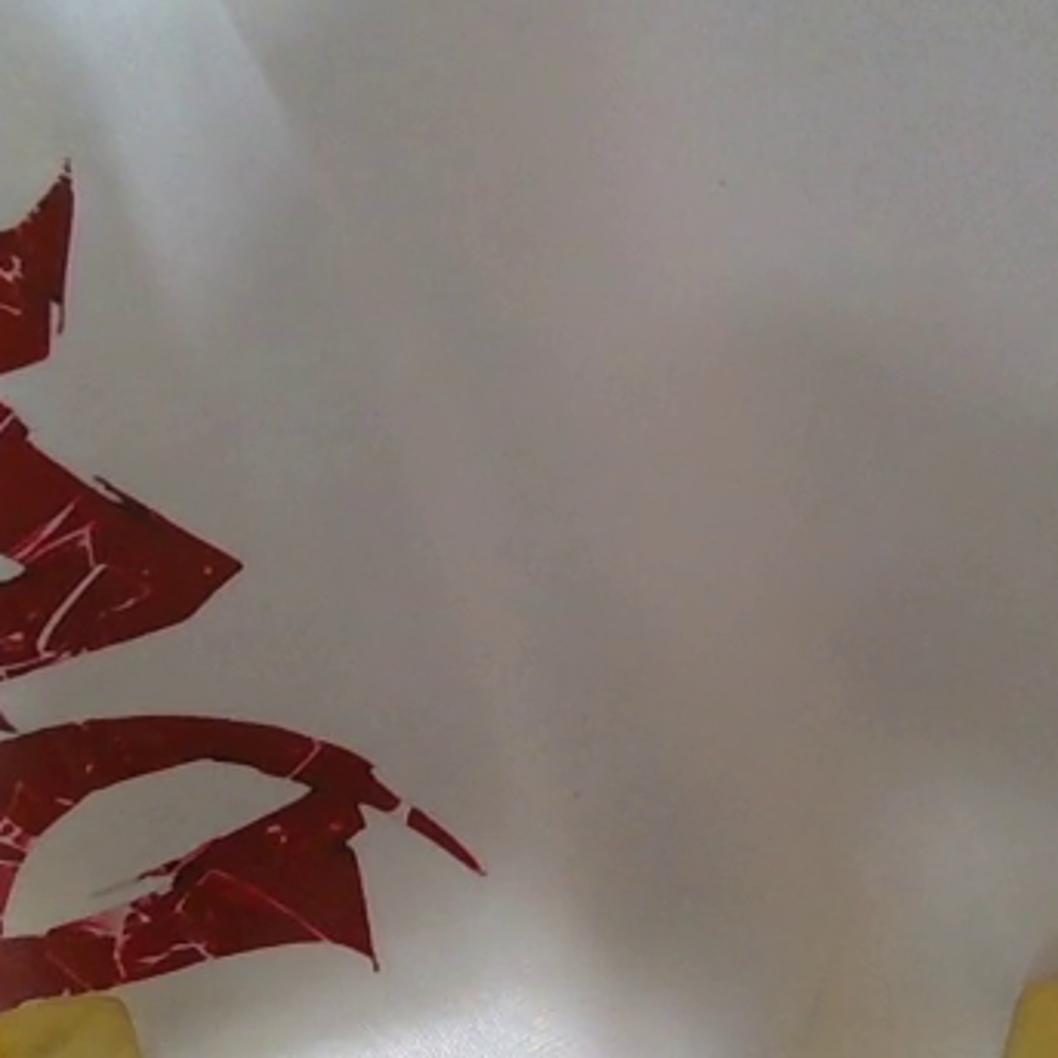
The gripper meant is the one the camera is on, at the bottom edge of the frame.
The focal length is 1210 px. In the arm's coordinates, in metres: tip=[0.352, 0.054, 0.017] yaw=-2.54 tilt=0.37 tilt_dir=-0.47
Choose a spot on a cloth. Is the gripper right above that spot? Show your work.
Cloth: at (550, 488)
Going straight down, the gripper lands at: (588, 1022)
Error right in the image ~ -0.002 m
Error up in the image ~ 0.043 m
Image right, in the arm's axes = (cos(yaw), sin(yaw)) = (cos(-2.54), sin(-2.54)) = (-0.824, -0.566)
Image up, in the arm's axes = (-sin(yaw), cos(yaw)) = (0.566, -0.824)
Move = error right * image right + error up * image up = -0.002 * (-0.824, -0.566) + 0.043 * (0.566, -0.824) = (0.026, -0.034) m
New position = tip + move = (0.352, 0.054) + (0.026, -0.034) = (0.378, 0.020) m
Length of the move = sqrt(0.026**2 + (-0.034)**2) = 0.043 m
Lined up (within 0.02 m)? 0.043 >= 0.02, so no
